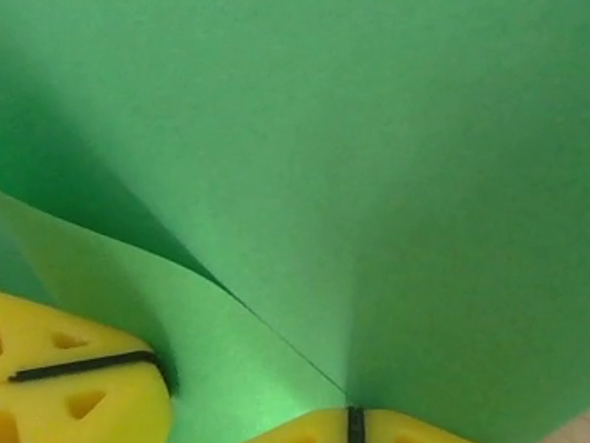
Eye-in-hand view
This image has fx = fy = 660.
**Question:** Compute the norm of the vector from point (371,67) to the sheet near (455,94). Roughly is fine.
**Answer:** 0.01 m

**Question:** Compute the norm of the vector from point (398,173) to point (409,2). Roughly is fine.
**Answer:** 0.02 m

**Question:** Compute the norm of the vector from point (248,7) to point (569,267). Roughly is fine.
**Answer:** 0.04 m

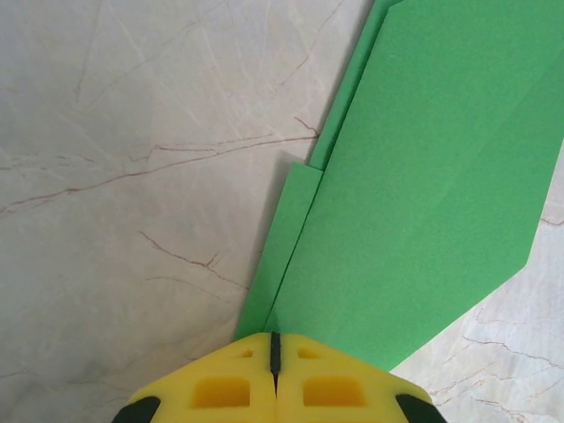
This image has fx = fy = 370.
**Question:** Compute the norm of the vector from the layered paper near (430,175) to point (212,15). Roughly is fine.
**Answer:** 0.07 m

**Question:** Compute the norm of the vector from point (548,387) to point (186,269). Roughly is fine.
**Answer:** 0.19 m

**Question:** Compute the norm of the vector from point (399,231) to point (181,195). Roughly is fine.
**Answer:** 0.06 m

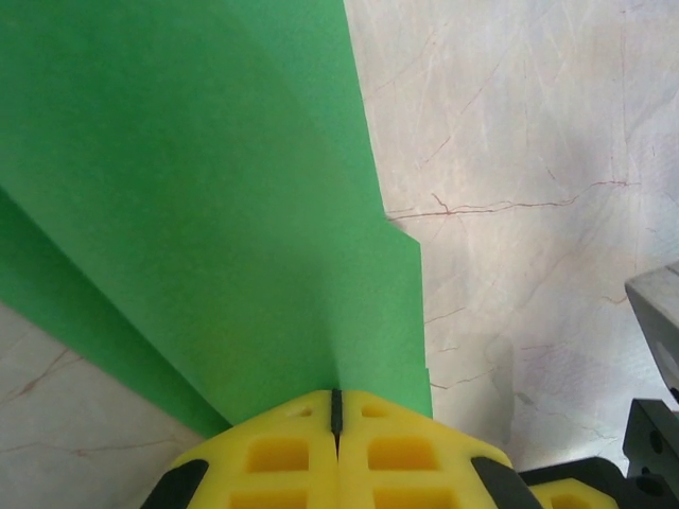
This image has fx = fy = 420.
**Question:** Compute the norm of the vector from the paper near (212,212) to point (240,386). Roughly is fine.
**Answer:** 0.03 m

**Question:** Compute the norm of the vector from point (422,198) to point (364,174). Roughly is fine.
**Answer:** 0.02 m

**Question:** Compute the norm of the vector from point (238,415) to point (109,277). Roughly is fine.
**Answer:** 0.04 m

